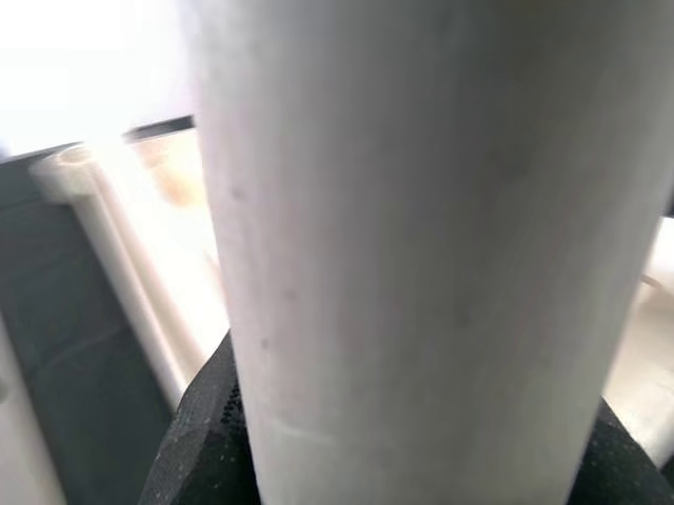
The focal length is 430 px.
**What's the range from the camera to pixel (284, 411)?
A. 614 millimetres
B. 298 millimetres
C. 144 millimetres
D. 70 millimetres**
D. 70 millimetres

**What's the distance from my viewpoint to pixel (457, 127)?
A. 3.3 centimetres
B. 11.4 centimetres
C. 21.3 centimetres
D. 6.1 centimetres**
D. 6.1 centimetres

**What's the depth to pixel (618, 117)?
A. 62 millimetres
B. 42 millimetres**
A. 62 millimetres

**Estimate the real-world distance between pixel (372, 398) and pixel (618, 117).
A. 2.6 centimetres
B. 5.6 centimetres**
B. 5.6 centimetres

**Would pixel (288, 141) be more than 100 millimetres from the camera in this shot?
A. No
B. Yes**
A. No

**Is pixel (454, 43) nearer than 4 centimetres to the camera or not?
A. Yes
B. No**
B. No

